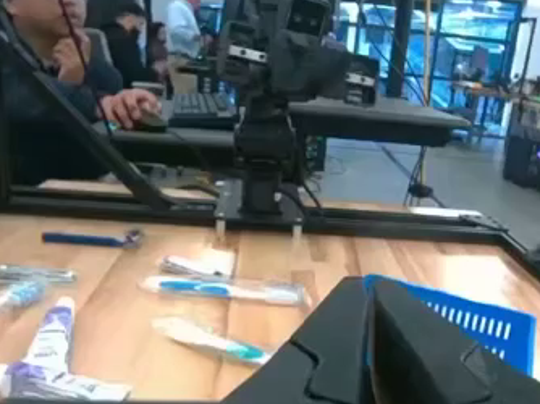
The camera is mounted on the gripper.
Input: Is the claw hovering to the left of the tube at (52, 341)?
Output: no
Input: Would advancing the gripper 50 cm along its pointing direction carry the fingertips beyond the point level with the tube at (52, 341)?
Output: yes
